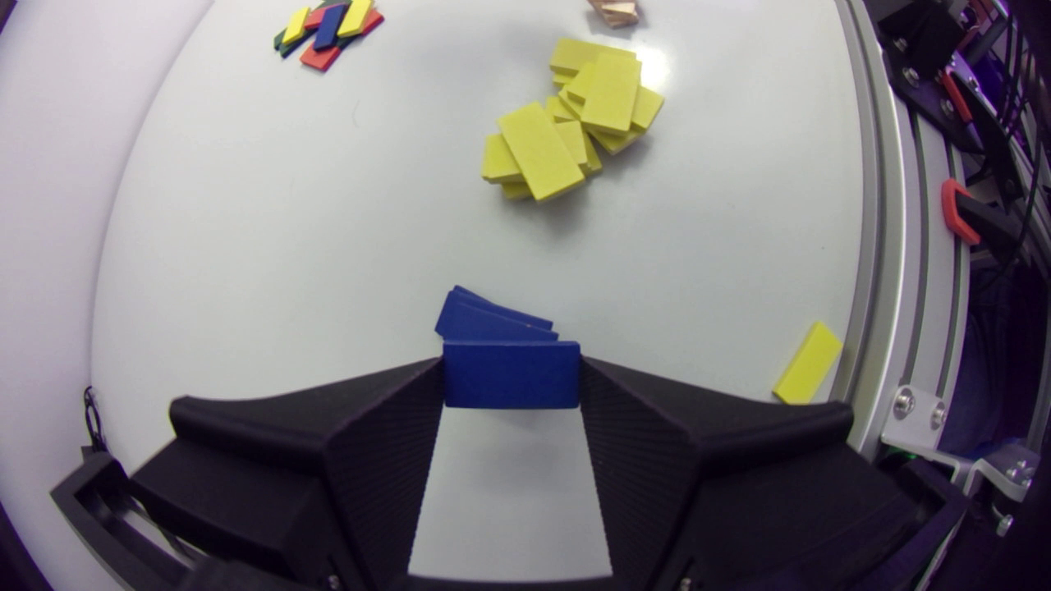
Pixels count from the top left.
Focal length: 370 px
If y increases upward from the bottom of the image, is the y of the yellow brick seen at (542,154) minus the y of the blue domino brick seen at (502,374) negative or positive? positive
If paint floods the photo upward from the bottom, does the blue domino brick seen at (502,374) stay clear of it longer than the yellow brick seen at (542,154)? no
